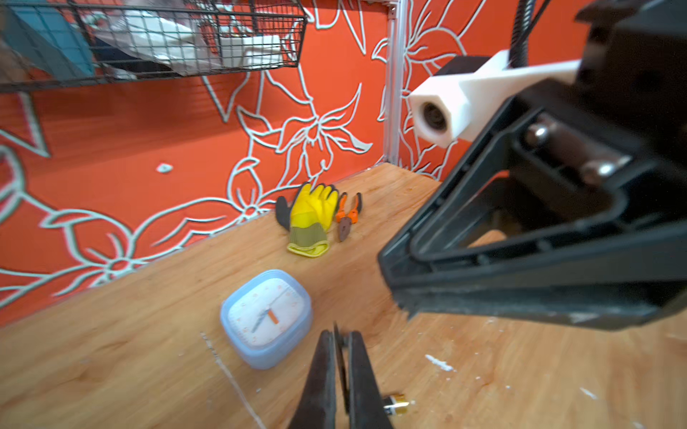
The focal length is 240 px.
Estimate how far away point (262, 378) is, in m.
0.258
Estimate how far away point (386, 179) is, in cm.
64.3
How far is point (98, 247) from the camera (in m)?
0.385
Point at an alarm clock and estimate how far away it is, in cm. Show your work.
Location: (266, 316)
Opposite edges: (242, 286), (292, 348)
Size in pixels = sqrt((292 - 242)^2 + (348 - 286)^2) = 80 px
True size: about 9.4 cm
Depth = focal length * true size / size in pixels = 240 * 9.4 / 80 = 28.2 cm
